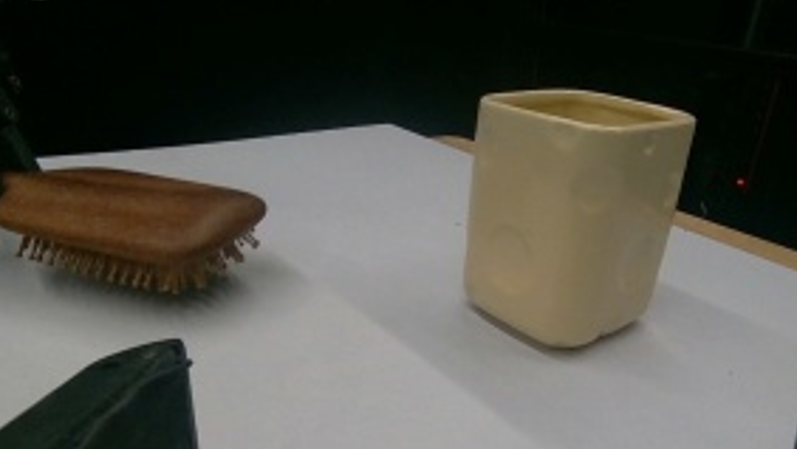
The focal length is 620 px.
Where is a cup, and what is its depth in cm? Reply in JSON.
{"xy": [575, 216], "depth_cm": 26.5}
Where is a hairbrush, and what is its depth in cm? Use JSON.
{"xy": [134, 224], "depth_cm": 30.6}
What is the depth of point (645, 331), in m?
0.331
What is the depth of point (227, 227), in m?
0.314
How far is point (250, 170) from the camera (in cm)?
53.7
